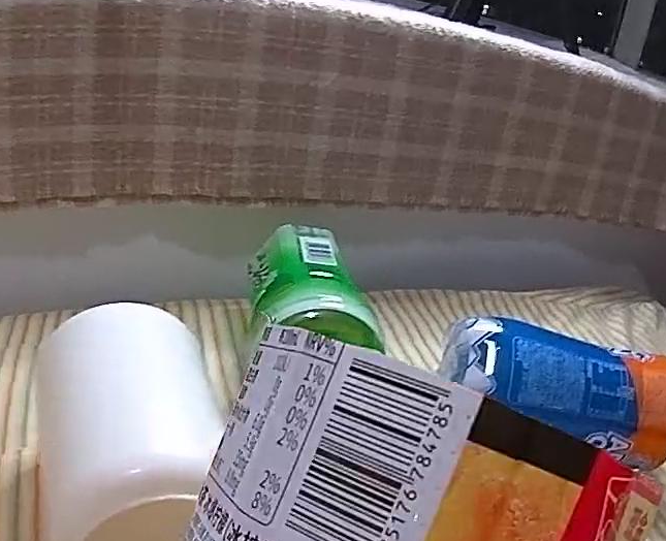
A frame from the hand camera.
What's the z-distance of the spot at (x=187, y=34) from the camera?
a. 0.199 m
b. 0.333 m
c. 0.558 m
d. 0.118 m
b
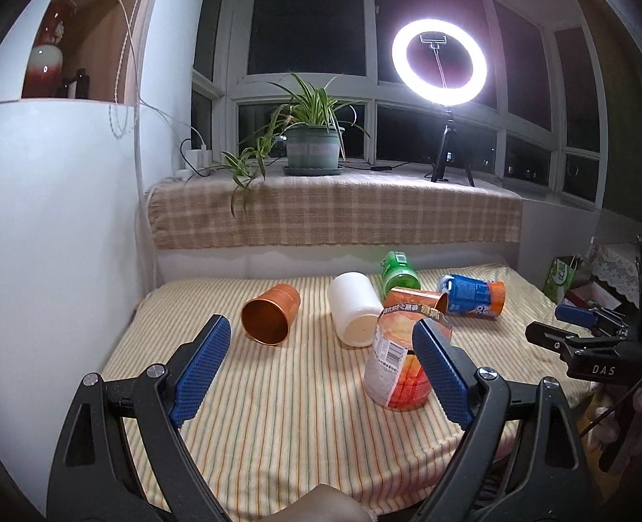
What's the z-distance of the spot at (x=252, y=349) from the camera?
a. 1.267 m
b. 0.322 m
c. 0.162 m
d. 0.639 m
b
